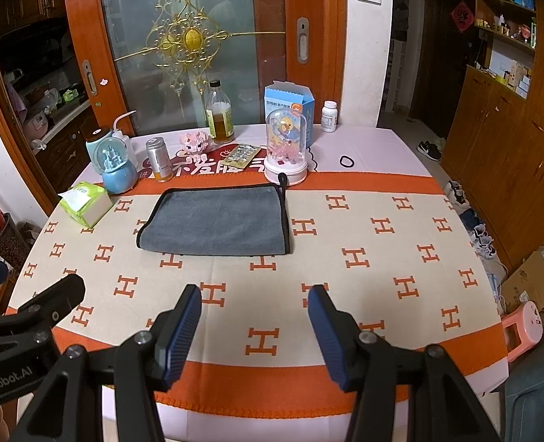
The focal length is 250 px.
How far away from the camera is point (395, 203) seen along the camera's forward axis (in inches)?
21.22

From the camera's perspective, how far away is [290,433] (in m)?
0.24

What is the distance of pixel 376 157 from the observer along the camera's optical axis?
2.207ft

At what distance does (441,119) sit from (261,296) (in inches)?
122.30

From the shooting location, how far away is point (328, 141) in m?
0.73

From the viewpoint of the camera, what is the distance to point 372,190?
567 millimetres

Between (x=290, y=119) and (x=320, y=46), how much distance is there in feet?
1.30

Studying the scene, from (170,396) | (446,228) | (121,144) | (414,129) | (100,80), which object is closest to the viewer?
(170,396)

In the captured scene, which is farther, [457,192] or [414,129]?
[414,129]

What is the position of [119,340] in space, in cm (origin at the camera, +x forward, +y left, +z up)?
(31.8, 25.4, -20.1)

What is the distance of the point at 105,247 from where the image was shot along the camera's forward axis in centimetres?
44.9

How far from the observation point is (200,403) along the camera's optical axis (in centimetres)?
26.5

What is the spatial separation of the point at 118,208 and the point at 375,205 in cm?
62.9

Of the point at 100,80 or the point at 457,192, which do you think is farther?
the point at 457,192

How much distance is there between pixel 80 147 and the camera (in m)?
1.35

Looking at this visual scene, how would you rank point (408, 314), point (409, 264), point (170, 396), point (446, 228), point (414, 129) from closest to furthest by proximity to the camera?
1. point (170, 396)
2. point (408, 314)
3. point (409, 264)
4. point (446, 228)
5. point (414, 129)

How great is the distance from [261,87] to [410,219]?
650mm

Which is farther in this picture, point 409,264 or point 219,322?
point 409,264

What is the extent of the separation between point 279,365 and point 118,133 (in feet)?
2.27

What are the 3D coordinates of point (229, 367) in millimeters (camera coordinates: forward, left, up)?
(307, 59, -214)

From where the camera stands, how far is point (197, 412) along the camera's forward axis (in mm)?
255

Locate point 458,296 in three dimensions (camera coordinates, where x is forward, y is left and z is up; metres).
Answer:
(0.365, -0.375, -0.145)

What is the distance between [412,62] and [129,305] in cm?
373.6
